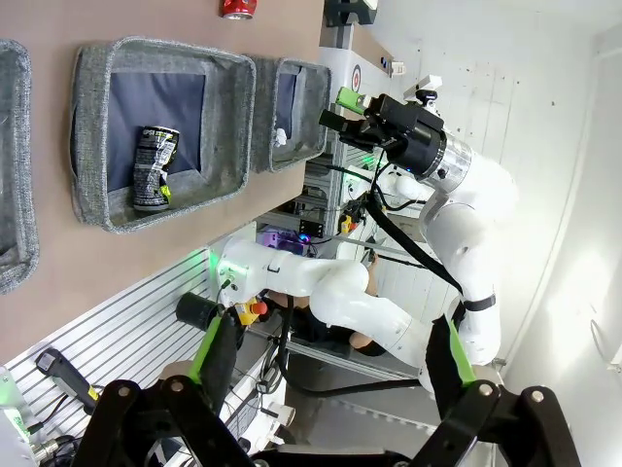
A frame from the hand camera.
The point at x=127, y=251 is 0.0 cm above the table.
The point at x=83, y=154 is 4.1 cm above the table.
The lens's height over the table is 39.3 cm.
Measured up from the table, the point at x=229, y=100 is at 3.6 cm.
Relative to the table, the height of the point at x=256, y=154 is 5.3 cm.
